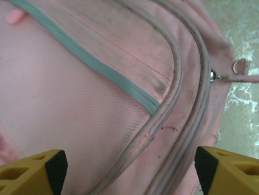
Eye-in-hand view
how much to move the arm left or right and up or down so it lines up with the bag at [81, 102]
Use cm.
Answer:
left 3.7; up 1.5
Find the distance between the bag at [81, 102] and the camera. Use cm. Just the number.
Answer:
12.2
